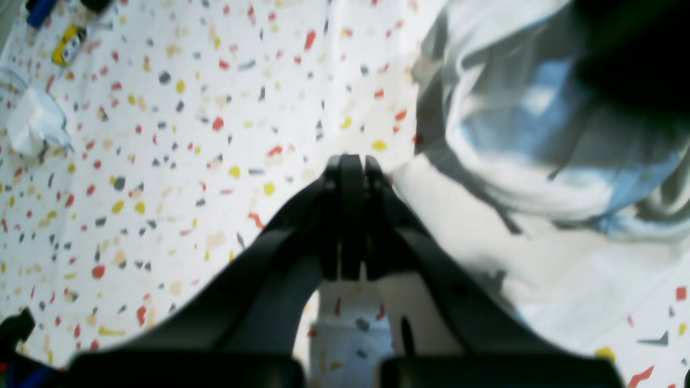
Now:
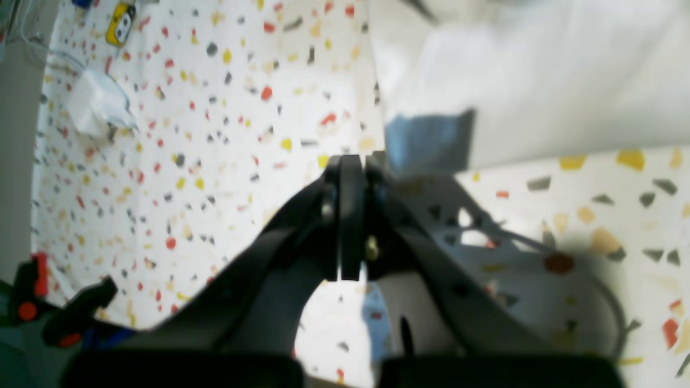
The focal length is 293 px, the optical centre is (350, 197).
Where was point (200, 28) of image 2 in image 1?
[153, 57]
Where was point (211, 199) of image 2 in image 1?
[152, 224]
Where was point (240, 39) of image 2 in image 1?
[195, 72]
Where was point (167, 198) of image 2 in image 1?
[99, 222]
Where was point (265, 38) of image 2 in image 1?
[219, 74]
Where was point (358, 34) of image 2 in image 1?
[304, 80]
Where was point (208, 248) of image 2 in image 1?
[143, 275]
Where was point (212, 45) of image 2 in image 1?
[165, 74]
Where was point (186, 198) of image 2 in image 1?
[123, 222]
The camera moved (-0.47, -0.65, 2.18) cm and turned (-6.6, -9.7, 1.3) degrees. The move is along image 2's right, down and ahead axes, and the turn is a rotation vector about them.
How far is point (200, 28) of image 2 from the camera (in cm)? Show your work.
Same point in image 1: (153, 57)
Lens distortion: small
With the camera's turn undone = (153, 57) rotated by (6.6, 9.7, -1.3) degrees = (206, 33)
Disparity in x = 206 - 200 = 6 px, too small to triangulate
Estimated depth ≈ 28.8 cm
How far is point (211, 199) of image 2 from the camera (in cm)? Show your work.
Same point in image 1: (152, 224)
Lens distortion: small
With the camera's turn undone = (152, 224) rotated by (6.6, 9.7, -1.3) degrees = (218, 193)
Disparity in x = 218 - 211 = 7 px, too small to triangulate
Estimated depth ≈ 26.7 cm
